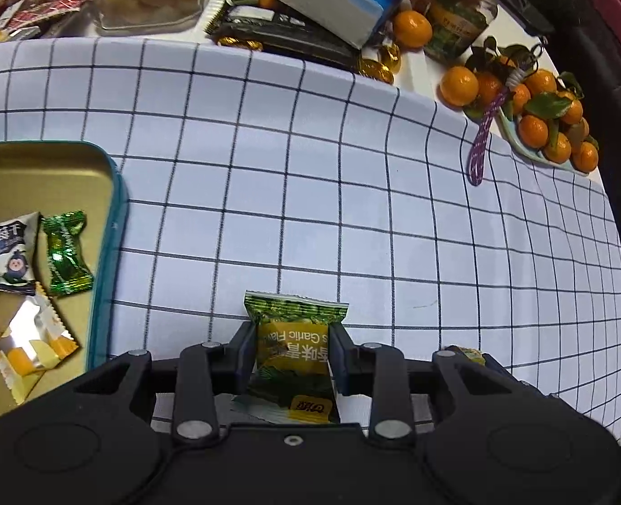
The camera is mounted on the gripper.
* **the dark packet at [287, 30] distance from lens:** 25.5 centimeters
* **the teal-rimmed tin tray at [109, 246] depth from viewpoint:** 17.5 centimeters
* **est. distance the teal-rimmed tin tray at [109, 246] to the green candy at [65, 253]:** 3.8 centimeters
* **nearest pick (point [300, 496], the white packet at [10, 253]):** point [300, 496]
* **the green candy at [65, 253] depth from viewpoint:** 17.4 centimeters
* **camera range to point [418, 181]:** 27.3 centimeters
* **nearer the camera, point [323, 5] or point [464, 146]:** point [323, 5]
